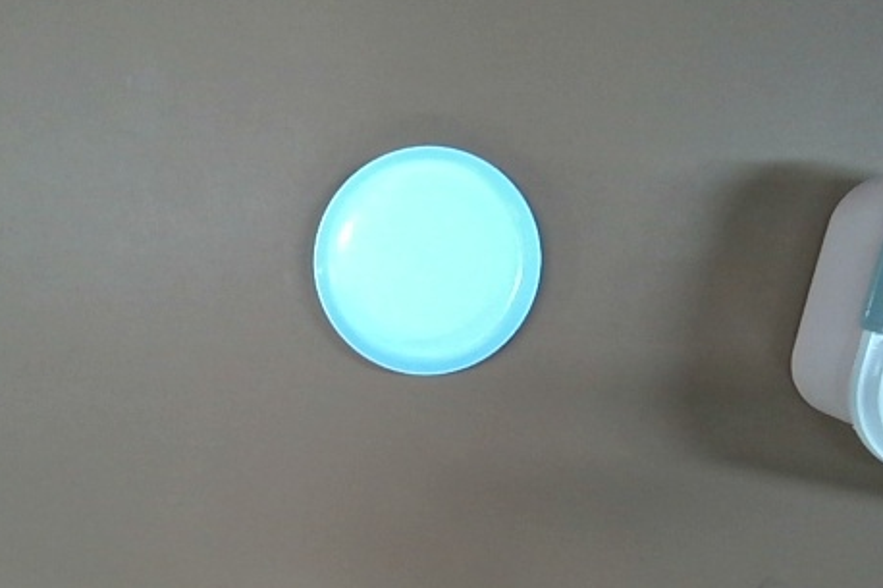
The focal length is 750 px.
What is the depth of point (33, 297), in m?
0.65
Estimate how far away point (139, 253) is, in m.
0.64
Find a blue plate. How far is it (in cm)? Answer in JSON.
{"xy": [427, 251], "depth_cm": 62.4}
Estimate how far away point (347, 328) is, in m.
0.63
